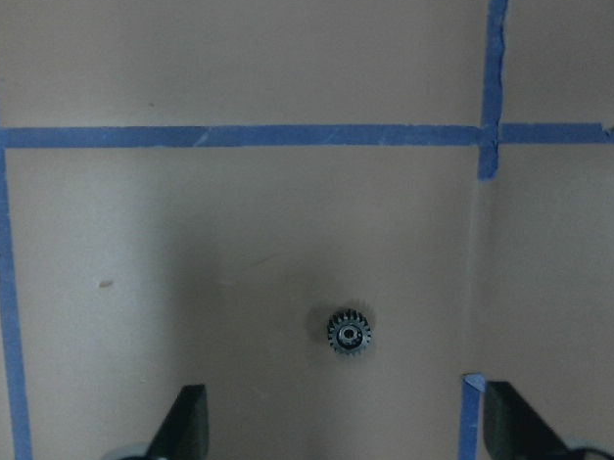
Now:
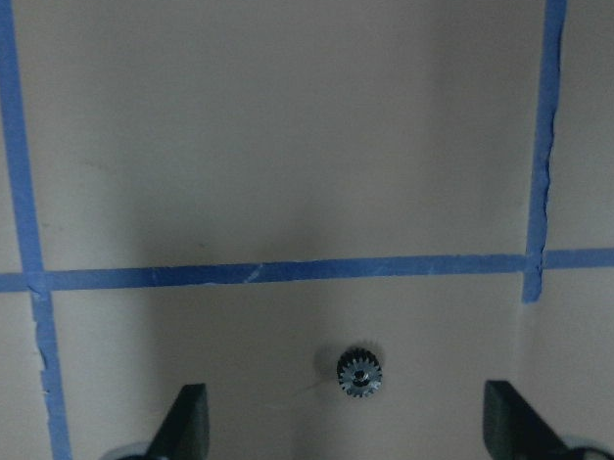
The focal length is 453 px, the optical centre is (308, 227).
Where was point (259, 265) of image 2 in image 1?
[209, 128]
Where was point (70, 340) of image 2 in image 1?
[22, 201]
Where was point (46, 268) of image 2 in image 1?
[0, 124]
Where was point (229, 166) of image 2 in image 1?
[180, 24]
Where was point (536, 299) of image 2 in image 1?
[492, 176]
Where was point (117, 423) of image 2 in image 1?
[65, 291]
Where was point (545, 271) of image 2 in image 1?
[501, 146]
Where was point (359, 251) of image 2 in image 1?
[310, 116]
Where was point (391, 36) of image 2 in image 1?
out of view
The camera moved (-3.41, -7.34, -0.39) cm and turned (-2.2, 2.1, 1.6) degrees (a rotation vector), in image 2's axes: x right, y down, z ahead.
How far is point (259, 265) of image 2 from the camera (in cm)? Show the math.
In image 1: (209, 128)
Lens distortion: small
With the camera's turn undone = (209, 128) rotated by (2.2, -2.1, -1.6) degrees = (187, 112)
Disparity in y = 112 − 265 = -153 px
Pixels from centre = 112 − 227 = -115 px
Depth = (focal length × move down − pixels from centre × move ahead) / disparity = (453 × (-7.34) − (-115) × (-0.39)) / (-153) = (-3325.02 − 44.85) / (-153) = -3369.87 / (-153) = 22.0 cm
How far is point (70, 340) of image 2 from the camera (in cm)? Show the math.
In image 1: (22, 201)
Lens distortion: small
With the camera's turn undone = (22, 201) rotated by (2.2, -2.1, -1.6) degrees = (-3, 191)
Disparity in y = 191 − 340 = -149 px
Pixels from centre = 191 − 227 = -36 px
Depth = (focal length × move down − pixels from centre × move ahead) / disparity = (453 × (-7.34) − (-36) × (-0.39)) / (-149) = (-3325.02 − 14.04) / (-149) = -3339.06 / (-149) = 22.4 cm
